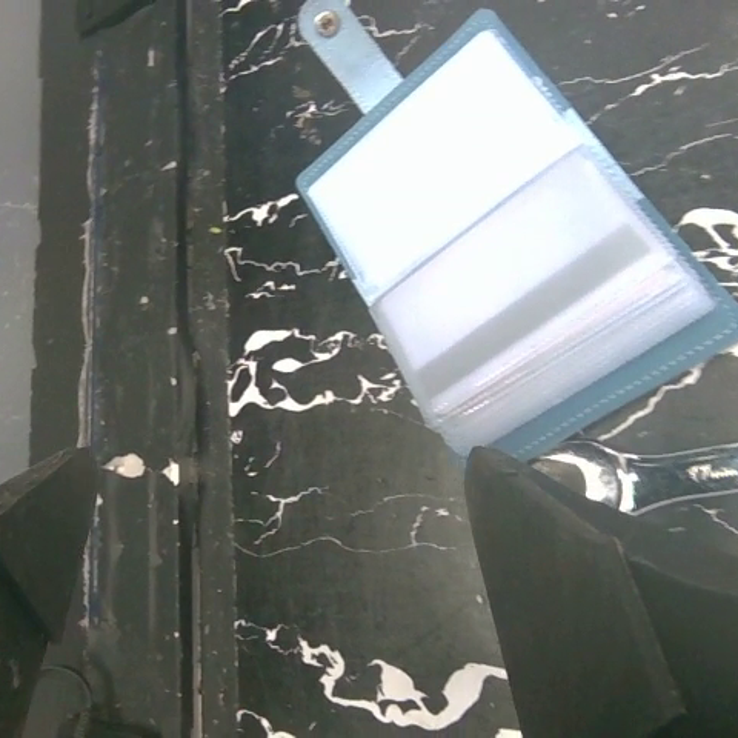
Prompt: Taking x to grow rightward, would the offset dx = x_object - x_centre for the card holder @ column 548, row 303 be positive or negative? Answer in JSON.
Response: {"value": "positive"}

Prompt: To shove the card holder @ column 548, row 303 toward the middle of the image, which side of it do you press on, left or right? Answer in JSON.
Response: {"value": "right"}

